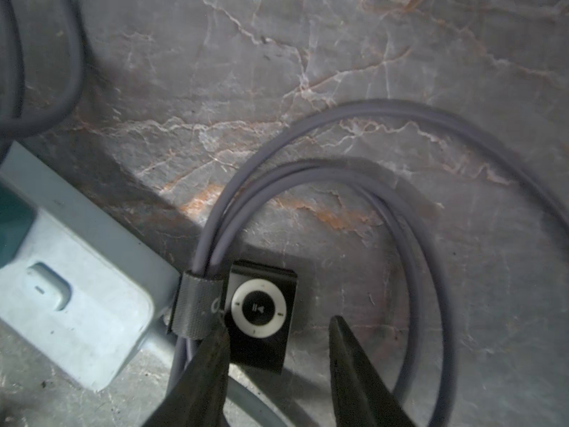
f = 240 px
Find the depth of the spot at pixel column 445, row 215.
10.3 centimeters
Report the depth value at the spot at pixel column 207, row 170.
10.6 centimeters
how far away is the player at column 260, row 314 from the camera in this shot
9.8 centimeters
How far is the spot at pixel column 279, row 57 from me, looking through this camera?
10.1 centimeters
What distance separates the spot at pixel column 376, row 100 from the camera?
10.1 centimeters
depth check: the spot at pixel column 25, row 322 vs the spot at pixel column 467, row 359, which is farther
The spot at pixel column 467, row 359
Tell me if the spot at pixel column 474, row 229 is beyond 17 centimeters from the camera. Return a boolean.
False
